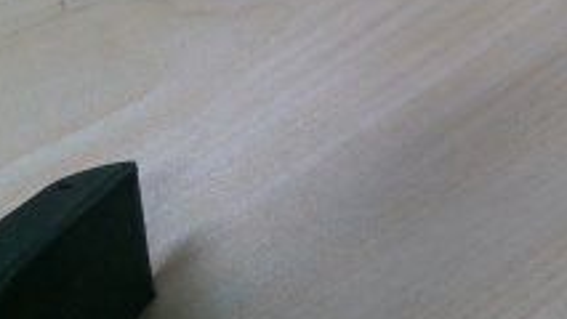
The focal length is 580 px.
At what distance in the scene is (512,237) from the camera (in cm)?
10.7

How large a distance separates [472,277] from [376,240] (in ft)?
0.06

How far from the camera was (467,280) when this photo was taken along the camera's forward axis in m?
0.10

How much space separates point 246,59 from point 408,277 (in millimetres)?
60

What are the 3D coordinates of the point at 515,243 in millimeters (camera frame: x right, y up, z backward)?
(45, -16, -106)

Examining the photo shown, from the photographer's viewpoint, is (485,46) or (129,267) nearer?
(129,267)

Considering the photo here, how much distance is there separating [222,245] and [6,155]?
5.0cm

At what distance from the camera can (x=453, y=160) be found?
0.378 ft

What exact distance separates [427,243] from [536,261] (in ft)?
0.07

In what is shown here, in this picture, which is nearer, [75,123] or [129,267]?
[129,267]

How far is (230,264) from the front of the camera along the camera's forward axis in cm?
11.2

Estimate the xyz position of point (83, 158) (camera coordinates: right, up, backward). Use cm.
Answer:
(-4.0, 0.0, -12.6)

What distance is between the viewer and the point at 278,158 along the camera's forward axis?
0.12 metres

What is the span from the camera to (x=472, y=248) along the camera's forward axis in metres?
0.11

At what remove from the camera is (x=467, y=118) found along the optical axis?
11.9cm

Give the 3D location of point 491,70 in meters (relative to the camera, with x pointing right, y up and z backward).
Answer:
(0.046, 0.020, -0.123)

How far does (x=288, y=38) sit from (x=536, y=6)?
2.31 inches

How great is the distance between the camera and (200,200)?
119mm

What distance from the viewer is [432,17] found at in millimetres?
131
